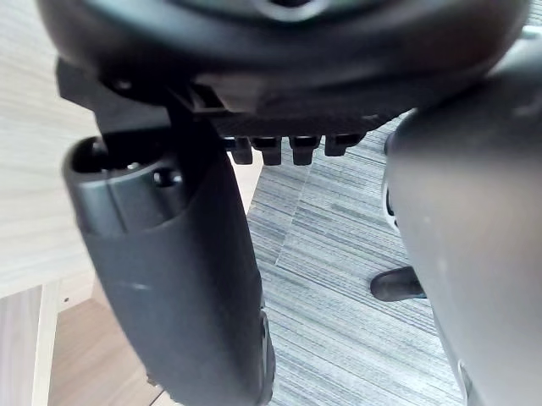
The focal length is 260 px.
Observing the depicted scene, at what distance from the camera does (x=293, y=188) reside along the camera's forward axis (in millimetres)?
596

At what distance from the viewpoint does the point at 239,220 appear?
0.231ft

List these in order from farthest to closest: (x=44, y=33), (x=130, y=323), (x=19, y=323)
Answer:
(x=19, y=323)
(x=44, y=33)
(x=130, y=323)

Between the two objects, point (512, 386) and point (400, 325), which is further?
point (400, 325)

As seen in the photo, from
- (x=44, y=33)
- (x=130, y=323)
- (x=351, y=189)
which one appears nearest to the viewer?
(x=130, y=323)

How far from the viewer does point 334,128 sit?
0.08 meters

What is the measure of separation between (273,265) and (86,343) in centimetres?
46.0

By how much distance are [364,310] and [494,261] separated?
606 mm

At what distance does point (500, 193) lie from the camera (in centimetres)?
5.7

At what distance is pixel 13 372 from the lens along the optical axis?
0.25 metres

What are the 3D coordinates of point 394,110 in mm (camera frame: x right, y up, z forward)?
(29, 23, 63)

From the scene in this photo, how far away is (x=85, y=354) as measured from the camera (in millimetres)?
554

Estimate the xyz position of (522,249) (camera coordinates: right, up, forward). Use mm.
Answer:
(54, -10, 56)

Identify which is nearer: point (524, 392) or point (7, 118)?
point (524, 392)

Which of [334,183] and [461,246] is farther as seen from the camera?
[334,183]

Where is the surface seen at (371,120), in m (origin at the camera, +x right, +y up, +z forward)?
(0.027, 0.025, 0.074)

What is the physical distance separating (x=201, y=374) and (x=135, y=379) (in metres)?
0.65

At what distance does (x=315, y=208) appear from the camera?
23.31 inches

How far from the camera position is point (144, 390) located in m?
0.53

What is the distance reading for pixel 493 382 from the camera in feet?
0.24

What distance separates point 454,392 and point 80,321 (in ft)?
2.92

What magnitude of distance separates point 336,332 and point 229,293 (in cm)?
64.6
